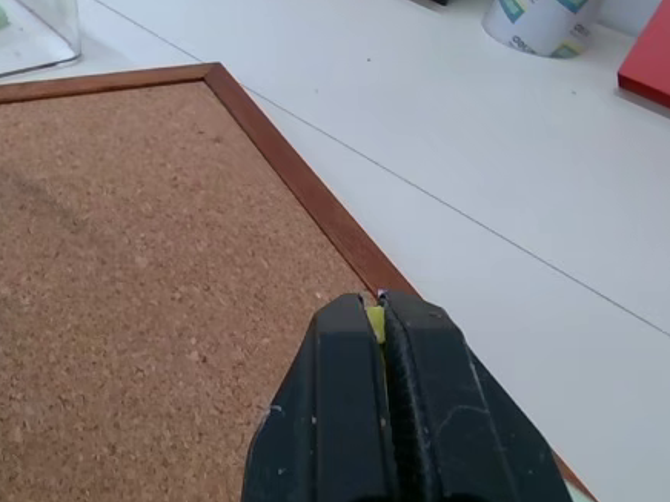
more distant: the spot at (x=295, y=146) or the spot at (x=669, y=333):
The spot at (x=295, y=146)
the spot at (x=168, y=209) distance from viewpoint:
26.6 cm
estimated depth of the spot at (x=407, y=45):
48.5 cm
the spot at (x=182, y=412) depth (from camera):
19.3 cm
